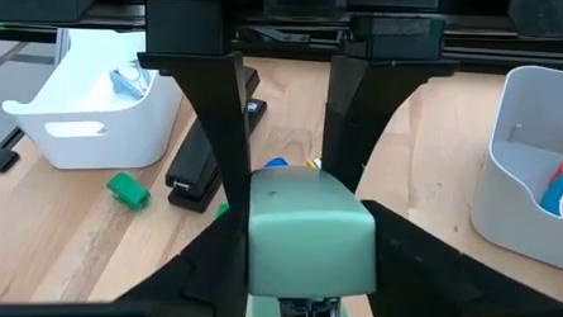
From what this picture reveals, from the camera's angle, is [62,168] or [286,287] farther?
[62,168]

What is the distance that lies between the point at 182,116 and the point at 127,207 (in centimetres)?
13.0

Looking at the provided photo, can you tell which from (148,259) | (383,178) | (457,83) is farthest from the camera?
(457,83)

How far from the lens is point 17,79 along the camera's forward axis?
2.12 metres

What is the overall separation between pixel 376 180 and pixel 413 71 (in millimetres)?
263

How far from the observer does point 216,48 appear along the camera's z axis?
12.2 cm

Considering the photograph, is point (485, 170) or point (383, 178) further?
point (383, 178)

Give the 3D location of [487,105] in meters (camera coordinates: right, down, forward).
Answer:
(0.217, -0.056, 0.440)

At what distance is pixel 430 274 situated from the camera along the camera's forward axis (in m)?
0.07

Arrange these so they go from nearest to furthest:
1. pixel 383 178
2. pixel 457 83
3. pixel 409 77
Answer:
pixel 409 77 < pixel 383 178 < pixel 457 83

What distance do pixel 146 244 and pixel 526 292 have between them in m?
0.32

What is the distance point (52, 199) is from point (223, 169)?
31.2 cm

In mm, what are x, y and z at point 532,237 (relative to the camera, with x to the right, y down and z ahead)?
(176, 56, 297)

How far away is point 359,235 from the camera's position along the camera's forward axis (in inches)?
3.54

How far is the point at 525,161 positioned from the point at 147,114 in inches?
13.55

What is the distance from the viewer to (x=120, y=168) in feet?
1.32

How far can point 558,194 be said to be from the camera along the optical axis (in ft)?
1.01

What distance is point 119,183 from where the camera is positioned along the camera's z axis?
360 millimetres

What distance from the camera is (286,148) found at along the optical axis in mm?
414

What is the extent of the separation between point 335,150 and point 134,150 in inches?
11.37

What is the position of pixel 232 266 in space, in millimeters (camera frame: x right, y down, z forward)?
(-9, 19, 73)

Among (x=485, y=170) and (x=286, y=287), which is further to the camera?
(x=485, y=170)

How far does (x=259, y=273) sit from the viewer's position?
8.9 centimetres
